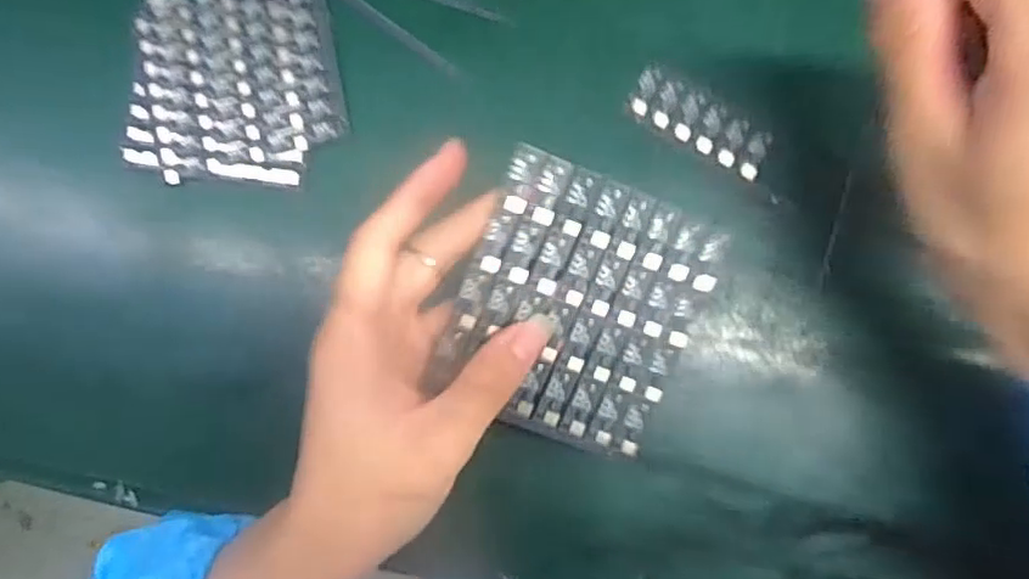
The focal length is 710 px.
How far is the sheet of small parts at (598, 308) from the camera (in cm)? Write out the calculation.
Edge pixels: (628, 187), (525, 429)
Actual size ~ 10.8 cm
Size in the image = sqrt((628 - 525)**2 + (429 - 187)**2) = 263 px
Distance = focal length * actual size / size in the image = 710 * 10.8 / 263 = 29.2 cm
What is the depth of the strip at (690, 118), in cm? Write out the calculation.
Edge pixels: (635, 85), (768, 158)
Actual size ~ 7.3 cm
Size in the image = sqrt((768 - 635)**2 + (158 - 85)**2) = 152 px
Distance = focal length * actual size / size in the image = 710 * 7.3 / 152 = 34.1 cm
